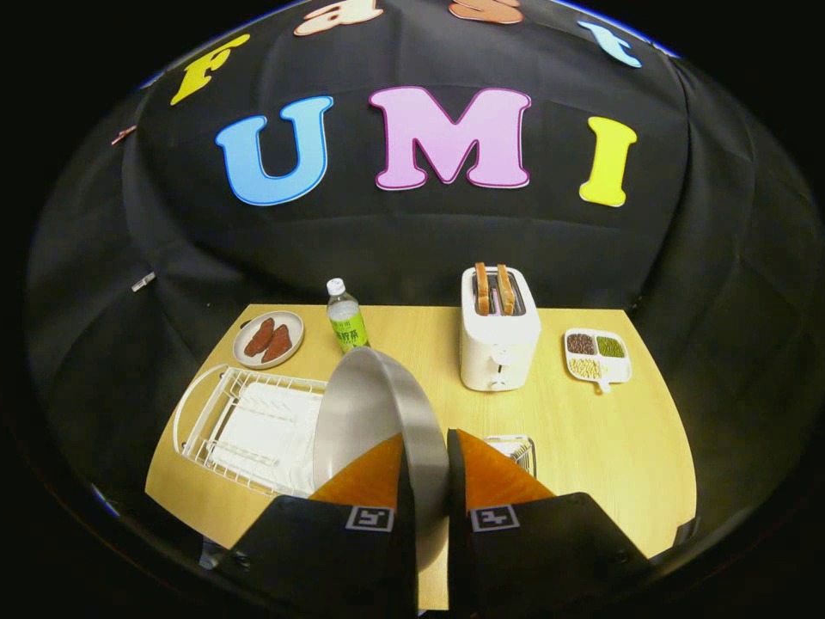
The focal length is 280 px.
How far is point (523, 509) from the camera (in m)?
0.062
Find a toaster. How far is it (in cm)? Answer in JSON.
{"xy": [499, 340], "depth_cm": 39.1}
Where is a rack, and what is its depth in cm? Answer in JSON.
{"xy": [248, 425], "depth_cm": 40.4}
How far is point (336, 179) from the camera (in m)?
0.525
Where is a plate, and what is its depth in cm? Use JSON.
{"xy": [373, 413], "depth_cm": 22.0}
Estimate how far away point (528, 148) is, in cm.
48.9
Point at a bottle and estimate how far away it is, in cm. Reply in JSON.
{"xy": [345, 318], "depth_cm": 45.3}
